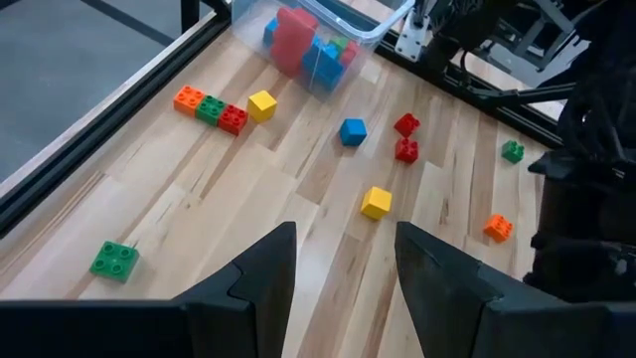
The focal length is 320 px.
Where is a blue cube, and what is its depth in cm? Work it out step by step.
Location: (352, 129)
Edges: (353, 118), (353, 145)
Size in the image = 145 − 118 = 27 px
Real size ≈ 4.1 cm
Depth = focal length × real size ÷ size in the image = 320 × 4.1 ÷ 27 = 48.6 cm
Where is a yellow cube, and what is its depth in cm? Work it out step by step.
Location: (376, 202)
Edges: (371, 216), (382, 190)
Size in the image = √((382 − 371)² + (216 − 190)²) = 28 px
Real size ≈ 4.0 cm
Depth = focal length × real size ÷ size in the image = 320 × 4.0 ÷ 28 = 45.7 cm
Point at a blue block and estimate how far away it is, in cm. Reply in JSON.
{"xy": [268, 36], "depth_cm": 50.8}
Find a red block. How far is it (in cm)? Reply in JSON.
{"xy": [407, 124], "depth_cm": 54.9}
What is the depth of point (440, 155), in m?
0.564
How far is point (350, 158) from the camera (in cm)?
50.1
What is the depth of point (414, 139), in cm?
56.5
